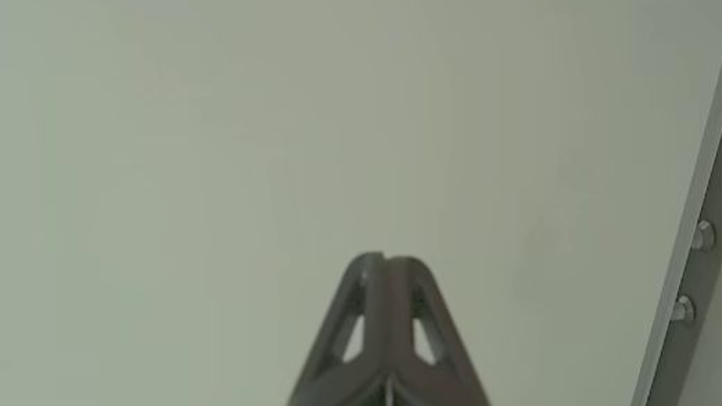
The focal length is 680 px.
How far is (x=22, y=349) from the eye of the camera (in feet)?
2.39

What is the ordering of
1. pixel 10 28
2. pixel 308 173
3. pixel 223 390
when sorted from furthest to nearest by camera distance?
pixel 223 390, pixel 308 173, pixel 10 28

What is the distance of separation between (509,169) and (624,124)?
4.84 inches

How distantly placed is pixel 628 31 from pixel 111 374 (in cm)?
65.0

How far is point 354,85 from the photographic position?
64.8cm

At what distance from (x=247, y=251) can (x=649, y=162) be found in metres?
0.43

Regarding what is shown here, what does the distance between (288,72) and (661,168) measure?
0.40 m

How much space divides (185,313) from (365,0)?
38.0 centimetres

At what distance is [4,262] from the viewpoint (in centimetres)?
68.2

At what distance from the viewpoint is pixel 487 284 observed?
760 mm

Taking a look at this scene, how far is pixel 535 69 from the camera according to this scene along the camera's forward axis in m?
0.65

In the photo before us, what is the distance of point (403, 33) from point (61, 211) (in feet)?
1.23

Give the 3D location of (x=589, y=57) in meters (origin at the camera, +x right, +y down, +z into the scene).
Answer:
(0.219, -0.139, 0.652)

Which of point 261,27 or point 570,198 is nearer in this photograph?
point 261,27

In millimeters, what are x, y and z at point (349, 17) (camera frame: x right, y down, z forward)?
(-10, -168, 620)

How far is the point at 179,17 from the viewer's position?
1.994ft

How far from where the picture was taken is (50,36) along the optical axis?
60.0 centimetres

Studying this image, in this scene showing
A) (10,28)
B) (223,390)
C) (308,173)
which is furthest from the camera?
(223,390)

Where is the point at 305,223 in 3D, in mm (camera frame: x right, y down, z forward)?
(-57, 22, 706)

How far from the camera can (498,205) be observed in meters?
0.72

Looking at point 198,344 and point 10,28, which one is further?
point 198,344

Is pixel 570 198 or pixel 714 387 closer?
pixel 570 198

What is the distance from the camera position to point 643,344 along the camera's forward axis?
81.5 centimetres
